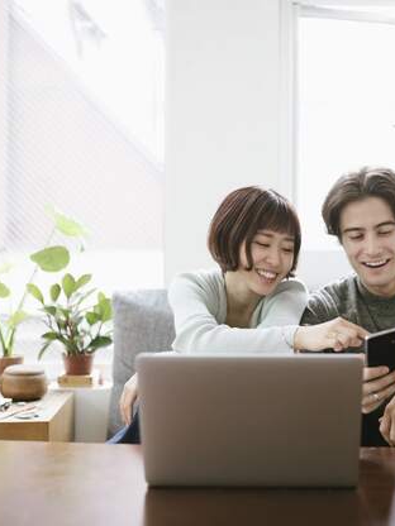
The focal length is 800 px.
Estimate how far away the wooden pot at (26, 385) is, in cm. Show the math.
Opposite edges: (0, 382), (47, 383)
Physical size: about 16.7 cm
Apparent size = sqrt((47 - 0)^2 + (383 - 382)^2) = 47 px
Depth = focal length * physical size / apparent size = 800 * 16.7 / 47 = 284.3 cm
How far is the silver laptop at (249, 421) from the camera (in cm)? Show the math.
Opposite edges: (139, 421), (360, 421)
Physical size: about 33.3 cm
Apparent size = 360 - 139 = 221 px
Depth = focal length * physical size / apparent size = 800 * 33.3 / 221 = 120.5 cm
